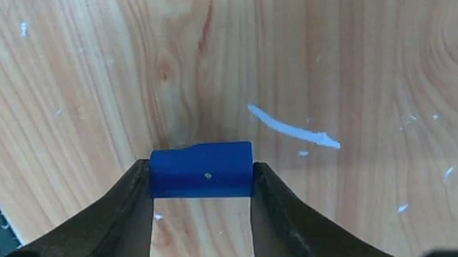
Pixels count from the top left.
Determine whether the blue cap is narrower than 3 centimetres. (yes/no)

yes

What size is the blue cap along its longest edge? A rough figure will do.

Based on the photo, the length of the blue cap is estimated at 3 centimetres.

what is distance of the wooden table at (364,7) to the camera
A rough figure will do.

The wooden table has a depth from the camera of 12 centimetres.

